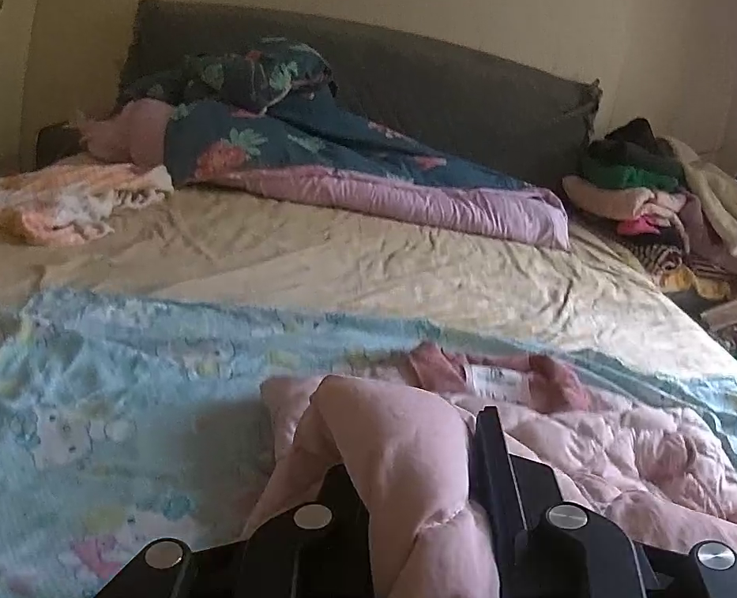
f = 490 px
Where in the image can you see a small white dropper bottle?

I'd need a view that shows the small white dropper bottle, and this one doesn't.

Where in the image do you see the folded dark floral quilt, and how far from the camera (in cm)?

(359, 161), 132.8 cm

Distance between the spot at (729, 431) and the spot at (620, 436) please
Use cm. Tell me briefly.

The distance from the spot at (729, 431) to the spot at (620, 436) is 33.8 cm.

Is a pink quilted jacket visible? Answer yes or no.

yes

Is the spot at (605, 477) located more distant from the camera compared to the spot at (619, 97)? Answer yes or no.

no

